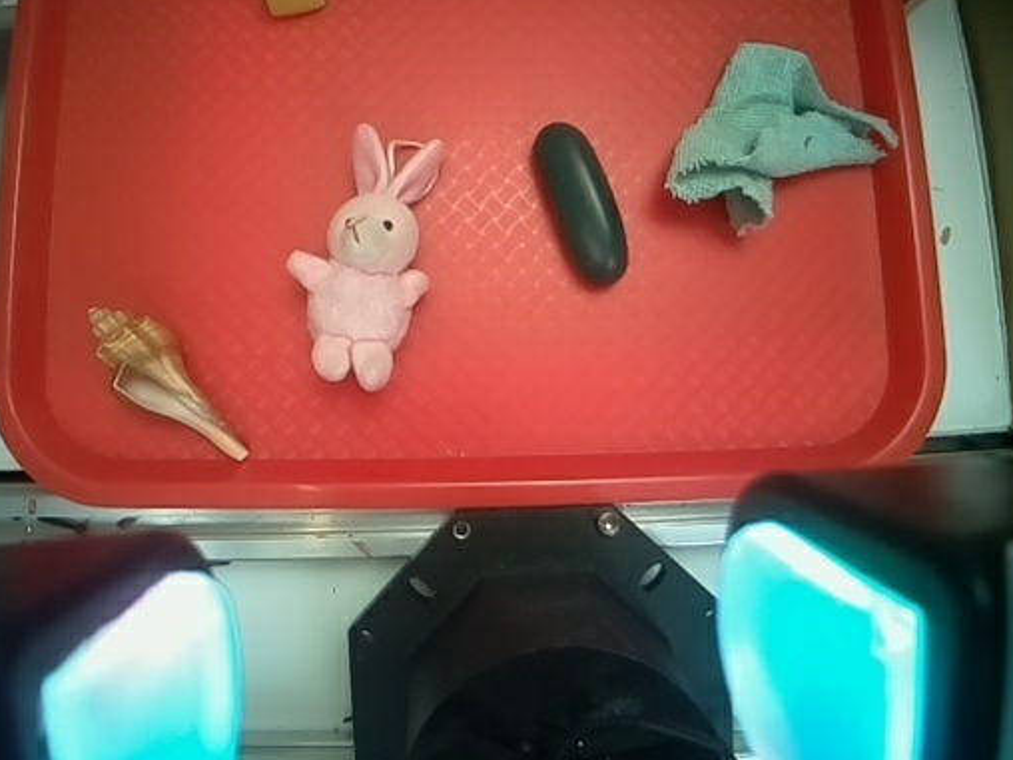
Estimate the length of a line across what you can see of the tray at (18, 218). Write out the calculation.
True span ~ 43.4 cm
Edges: (1, 185), (924, 163)
Span in the image = sqrt((924 - 1)**2 + (185 - 163)**2) = 923 px
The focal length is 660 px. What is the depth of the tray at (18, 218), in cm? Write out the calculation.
Distance = focal length * true span / span in the image = 660 * 43.4 / 923 = 31.0 cm
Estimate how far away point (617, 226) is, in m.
0.290
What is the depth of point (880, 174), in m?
0.309
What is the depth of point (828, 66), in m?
0.321
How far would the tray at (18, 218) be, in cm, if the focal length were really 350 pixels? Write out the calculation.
Distance = focal length * true span / span in the image = 350 * 43.4 / 923 = 16.5 cm
